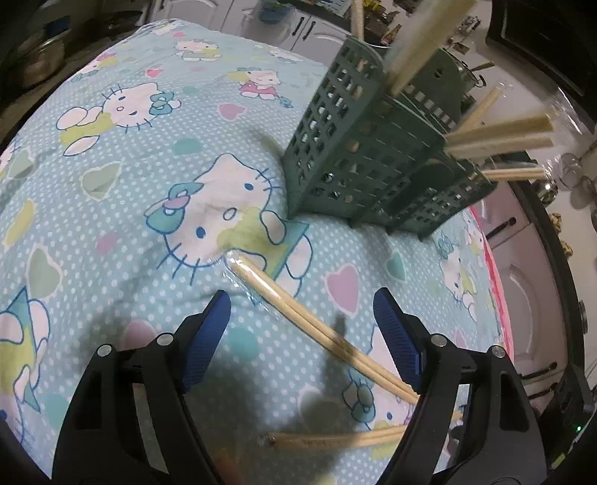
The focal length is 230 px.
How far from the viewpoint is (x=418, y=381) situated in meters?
0.06

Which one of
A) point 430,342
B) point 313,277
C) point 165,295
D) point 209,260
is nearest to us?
point 430,342

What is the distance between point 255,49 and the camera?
1.131ft

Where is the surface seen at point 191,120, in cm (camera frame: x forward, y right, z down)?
(16.9, -9.4, -10.4)

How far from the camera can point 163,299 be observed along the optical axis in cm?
9.9

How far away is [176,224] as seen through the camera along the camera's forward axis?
122mm

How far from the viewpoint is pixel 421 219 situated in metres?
0.21

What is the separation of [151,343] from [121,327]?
0.119 feet

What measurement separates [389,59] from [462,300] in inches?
10.68

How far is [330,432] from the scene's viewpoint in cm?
9.7

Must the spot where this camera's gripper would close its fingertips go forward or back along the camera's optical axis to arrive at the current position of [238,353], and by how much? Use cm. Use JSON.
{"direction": "back", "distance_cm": 2.7}

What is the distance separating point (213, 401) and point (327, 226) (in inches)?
5.55

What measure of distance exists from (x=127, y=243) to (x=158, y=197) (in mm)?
36

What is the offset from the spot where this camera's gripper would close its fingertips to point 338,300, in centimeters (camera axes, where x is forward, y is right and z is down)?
(1.7, 2.7, 0.7)

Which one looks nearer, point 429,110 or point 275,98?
point 429,110

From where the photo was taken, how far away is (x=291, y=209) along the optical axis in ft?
0.54

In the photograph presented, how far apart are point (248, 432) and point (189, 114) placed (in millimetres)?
240

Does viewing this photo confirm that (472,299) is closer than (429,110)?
No

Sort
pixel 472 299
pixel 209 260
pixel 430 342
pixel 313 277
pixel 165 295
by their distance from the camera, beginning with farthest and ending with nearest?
pixel 472 299 → pixel 313 277 → pixel 209 260 → pixel 165 295 → pixel 430 342

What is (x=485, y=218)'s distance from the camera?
0.48m

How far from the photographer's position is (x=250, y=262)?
5.21 inches

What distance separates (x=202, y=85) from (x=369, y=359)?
0.31 m

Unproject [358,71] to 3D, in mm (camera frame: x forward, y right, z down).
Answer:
(102, 34, -94)

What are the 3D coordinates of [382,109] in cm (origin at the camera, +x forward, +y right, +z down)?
(9.7, 4.2, -6.4)

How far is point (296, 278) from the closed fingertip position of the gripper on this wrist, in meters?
0.01

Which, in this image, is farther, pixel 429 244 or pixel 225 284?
pixel 429 244

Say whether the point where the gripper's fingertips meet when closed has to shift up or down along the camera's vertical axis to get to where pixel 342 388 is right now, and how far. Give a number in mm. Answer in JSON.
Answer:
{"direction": "down", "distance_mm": 56}
